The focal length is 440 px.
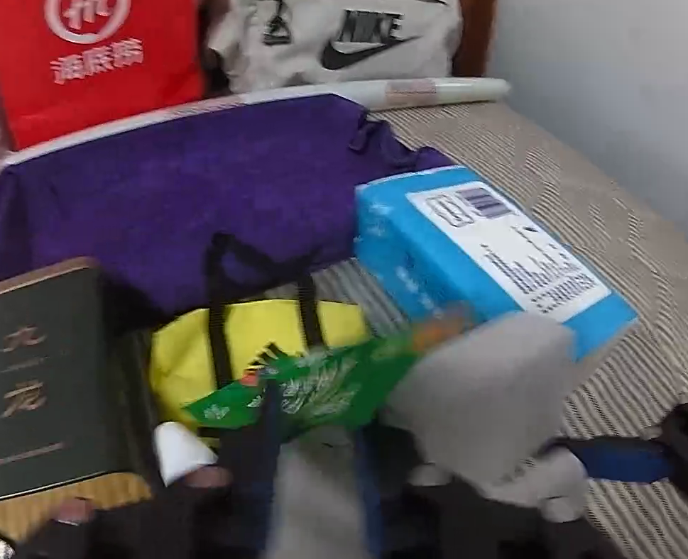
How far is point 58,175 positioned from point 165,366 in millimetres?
256

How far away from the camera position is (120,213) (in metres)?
0.307

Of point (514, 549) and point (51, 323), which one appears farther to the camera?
point (51, 323)

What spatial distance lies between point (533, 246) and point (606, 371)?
3.96 inches

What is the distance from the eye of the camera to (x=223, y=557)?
0.209ft

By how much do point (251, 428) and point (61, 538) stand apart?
0.160ft

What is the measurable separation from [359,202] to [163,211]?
0.156 metres

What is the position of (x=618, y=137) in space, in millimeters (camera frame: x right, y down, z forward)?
(415, -211, 538)

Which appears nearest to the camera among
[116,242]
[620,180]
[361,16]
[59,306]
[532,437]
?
[532,437]

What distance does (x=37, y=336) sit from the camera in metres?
0.149

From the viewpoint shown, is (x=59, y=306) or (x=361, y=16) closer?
(x=59, y=306)

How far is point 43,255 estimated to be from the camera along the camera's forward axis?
262 millimetres

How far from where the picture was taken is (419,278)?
0.229 metres

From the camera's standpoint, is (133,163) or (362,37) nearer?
(133,163)

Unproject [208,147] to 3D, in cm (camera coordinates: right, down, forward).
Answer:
(-12.5, -12.4, 37.9)

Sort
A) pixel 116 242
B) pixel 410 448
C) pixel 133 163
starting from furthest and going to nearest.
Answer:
pixel 133 163, pixel 116 242, pixel 410 448

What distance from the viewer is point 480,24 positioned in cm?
65.9

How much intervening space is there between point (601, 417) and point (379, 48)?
45.0cm

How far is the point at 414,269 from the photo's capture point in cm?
23.1

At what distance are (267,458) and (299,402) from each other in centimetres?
1.7

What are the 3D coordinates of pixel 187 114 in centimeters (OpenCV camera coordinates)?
(-14.6, -15.8, 37.5)

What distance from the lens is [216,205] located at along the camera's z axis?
12.57 inches

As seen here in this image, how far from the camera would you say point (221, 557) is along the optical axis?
0.064m
